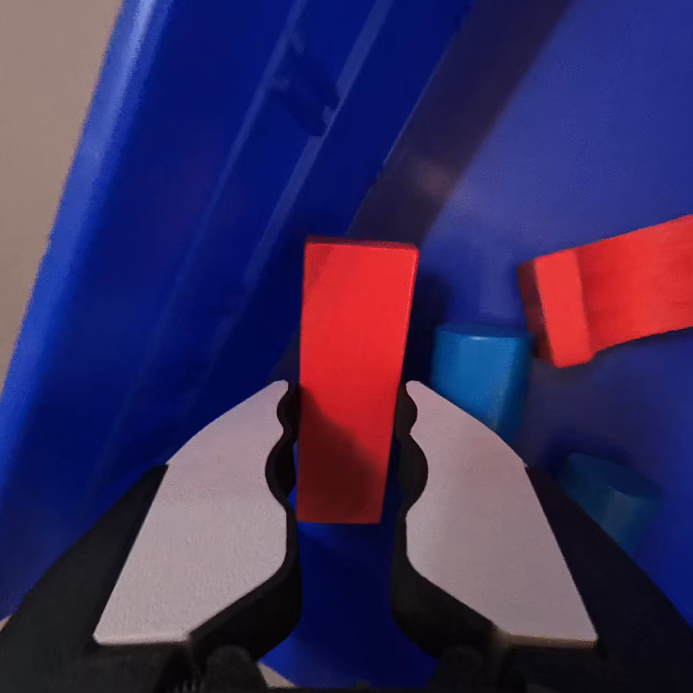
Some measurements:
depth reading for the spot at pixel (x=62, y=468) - 9.2 centimetres
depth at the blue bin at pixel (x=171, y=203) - 7.9 centimetres
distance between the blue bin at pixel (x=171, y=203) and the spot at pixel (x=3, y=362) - 17.4 centimetres
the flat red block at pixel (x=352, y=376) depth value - 12.9 centimetres
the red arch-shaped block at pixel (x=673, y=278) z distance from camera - 12.3 centimetres
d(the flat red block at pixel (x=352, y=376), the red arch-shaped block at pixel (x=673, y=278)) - 8.9 centimetres
